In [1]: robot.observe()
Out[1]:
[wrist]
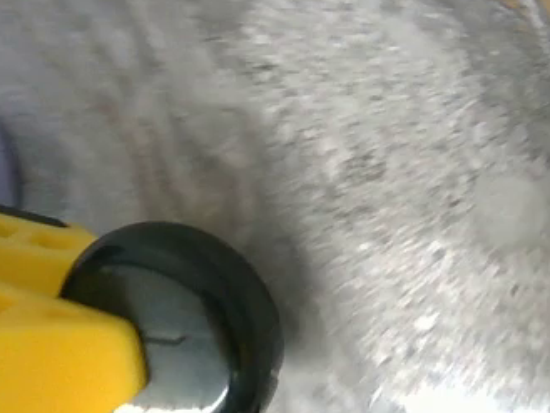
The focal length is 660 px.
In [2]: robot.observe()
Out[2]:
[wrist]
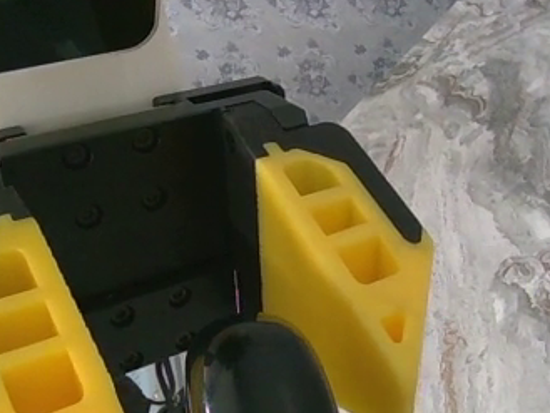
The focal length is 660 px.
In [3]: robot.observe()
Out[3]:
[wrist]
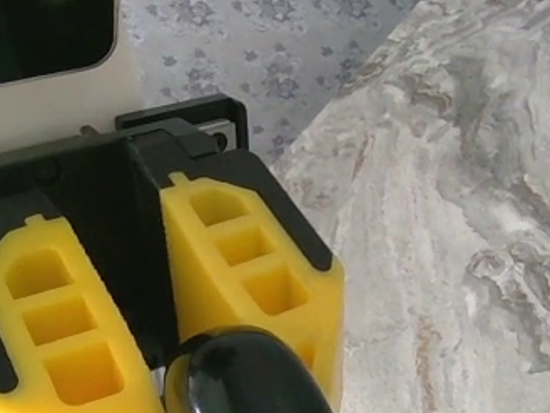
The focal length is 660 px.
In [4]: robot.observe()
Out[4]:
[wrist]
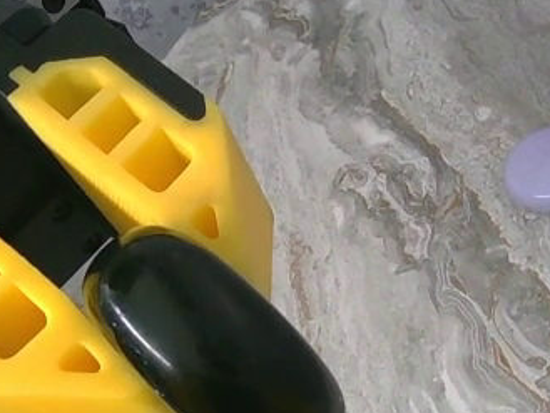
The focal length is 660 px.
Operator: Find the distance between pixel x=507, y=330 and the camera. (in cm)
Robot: 35.1 centimeters.
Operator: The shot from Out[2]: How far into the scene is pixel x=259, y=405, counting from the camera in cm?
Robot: 8.2 centimeters.
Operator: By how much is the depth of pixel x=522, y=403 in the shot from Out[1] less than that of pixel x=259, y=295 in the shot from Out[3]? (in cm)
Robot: 2.2 centimeters.
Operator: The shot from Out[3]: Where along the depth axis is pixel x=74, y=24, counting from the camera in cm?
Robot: 13.2 centimeters.
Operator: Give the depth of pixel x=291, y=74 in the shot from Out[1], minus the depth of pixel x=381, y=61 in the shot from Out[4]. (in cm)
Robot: -36.9 centimeters.
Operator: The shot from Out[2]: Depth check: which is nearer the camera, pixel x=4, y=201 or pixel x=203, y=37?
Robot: Pixel x=4, y=201.
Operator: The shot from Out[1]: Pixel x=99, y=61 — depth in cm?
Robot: 17.4 centimeters.
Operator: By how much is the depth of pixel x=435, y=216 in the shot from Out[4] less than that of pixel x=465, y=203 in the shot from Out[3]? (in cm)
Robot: 7.6 centimeters.
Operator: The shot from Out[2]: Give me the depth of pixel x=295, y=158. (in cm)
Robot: 14.7 centimeters.
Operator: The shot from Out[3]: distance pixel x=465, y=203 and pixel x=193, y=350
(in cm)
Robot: 41.9 centimeters.
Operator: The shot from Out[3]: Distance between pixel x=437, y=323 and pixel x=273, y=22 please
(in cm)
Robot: 39.1 centimeters.
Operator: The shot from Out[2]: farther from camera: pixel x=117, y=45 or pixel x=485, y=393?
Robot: Pixel x=485, y=393.
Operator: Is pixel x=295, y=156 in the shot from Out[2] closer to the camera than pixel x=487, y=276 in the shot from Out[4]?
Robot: Yep.
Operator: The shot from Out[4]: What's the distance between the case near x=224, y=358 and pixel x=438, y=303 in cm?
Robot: 31.0 centimeters.
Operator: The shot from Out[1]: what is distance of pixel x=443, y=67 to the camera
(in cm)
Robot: 10.5 centimeters.
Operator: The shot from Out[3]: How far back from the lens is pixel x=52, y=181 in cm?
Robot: 14.7 centimeters.
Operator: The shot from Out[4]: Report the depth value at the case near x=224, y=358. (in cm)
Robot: 9.4 centimeters.
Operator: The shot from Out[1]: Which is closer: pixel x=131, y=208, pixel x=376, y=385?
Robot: Pixel x=376, y=385.
